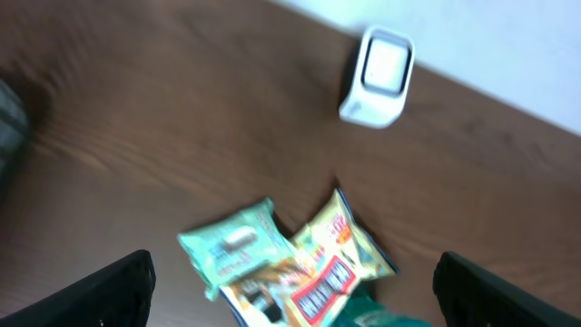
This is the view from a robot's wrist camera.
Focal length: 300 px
(1) Does the teal packet near (239, 244) lie closer than 0.6 meters to the tips of the claw? Write 1 for yes and 0 for no.
Solution: 1
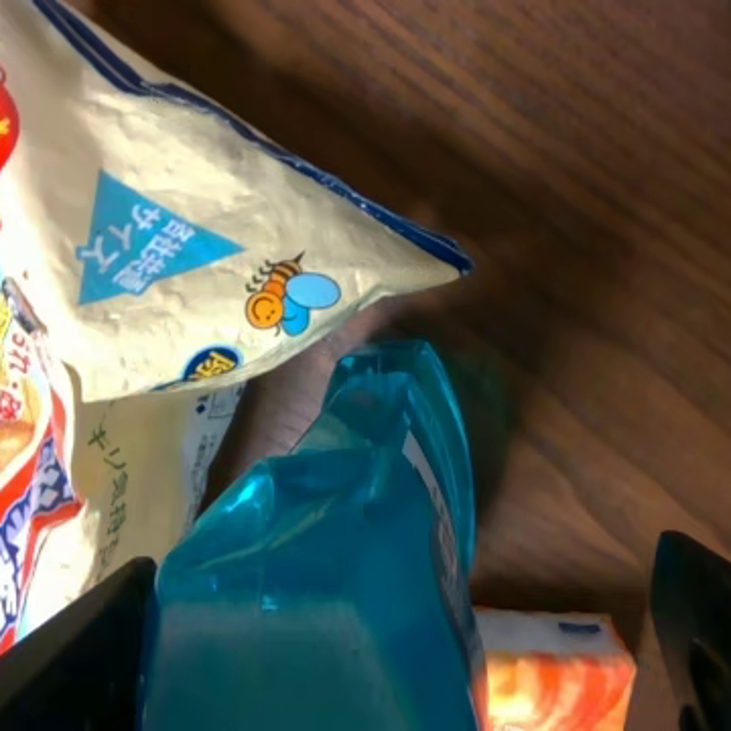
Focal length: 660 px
(2) Does the bag near (195, 252) lie closer than 0.04 meters to the tips of the claw? Write 1 for yes and 0 for no.
Solution: 0
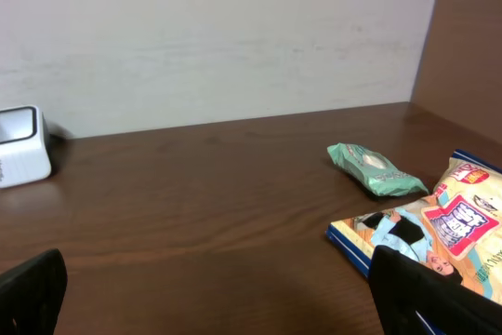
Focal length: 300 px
(3) Does the pale green packet lie closer than 0.2 meters to the tips of the claw? Write 1 for yes and 0 for no.
Solution: 0
